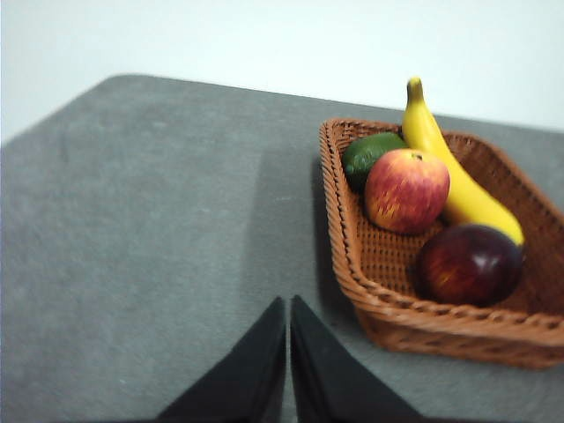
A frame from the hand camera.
- Quick one: lateral offset from the jaws to the wicker basket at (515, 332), in centimetres?
- right 11.8cm
- Quick one: lateral offset from the jaws to the banana, in centimetres?
- right 15.7cm
- Quick one: lateral offset from the jaws to the red-yellow apple at (408, 182), in centimetres?
- right 9.5cm
